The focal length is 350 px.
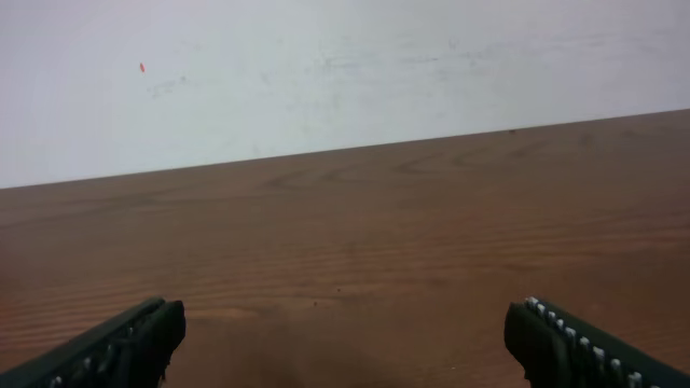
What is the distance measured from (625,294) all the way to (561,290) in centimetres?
5.4

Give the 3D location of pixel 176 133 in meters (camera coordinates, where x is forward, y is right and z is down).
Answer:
(0.564, -0.278, -0.100)

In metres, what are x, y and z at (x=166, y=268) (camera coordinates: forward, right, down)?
(0.373, -0.195, 0.079)

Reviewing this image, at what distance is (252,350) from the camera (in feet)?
0.924

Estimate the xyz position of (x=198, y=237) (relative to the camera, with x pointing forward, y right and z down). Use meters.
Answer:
(0.419, -0.179, 0.051)

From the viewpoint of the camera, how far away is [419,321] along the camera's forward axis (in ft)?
0.978

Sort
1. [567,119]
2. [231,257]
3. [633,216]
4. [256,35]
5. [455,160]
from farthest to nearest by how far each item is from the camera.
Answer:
[567,119], [455,160], [256,35], [633,216], [231,257]

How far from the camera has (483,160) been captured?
561mm

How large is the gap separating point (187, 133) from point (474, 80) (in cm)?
49.3

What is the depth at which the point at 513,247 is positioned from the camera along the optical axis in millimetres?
375

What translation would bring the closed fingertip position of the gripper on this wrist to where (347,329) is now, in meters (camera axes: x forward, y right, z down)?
(0.200, 0.001, 0.080)

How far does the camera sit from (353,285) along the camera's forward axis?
13.38 inches

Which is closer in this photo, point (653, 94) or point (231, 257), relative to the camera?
point (231, 257)

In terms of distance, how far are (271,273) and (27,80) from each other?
47.3cm

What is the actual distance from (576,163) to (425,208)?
0.895 feet

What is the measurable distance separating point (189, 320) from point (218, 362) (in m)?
0.058

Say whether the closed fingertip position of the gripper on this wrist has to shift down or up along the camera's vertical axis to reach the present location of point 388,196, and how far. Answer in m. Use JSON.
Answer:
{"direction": "up", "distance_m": 0.032}

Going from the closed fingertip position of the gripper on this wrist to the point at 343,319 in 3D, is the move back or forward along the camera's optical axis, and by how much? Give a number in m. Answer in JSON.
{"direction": "forward", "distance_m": 0.209}

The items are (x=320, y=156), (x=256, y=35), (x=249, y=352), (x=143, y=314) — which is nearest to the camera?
(x=143, y=314)

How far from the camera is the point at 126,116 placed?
0.539 metres

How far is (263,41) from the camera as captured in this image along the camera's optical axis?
1.714ft

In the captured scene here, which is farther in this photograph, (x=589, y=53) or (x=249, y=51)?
(x=589, y=53)

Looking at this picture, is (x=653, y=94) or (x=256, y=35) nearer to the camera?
(x=256, y=35)

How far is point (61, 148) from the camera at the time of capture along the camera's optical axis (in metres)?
0.546

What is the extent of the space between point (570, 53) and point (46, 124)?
86.7 centimetres

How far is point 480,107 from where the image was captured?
63.0 cm

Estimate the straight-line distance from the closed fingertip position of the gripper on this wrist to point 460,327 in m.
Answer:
0.230
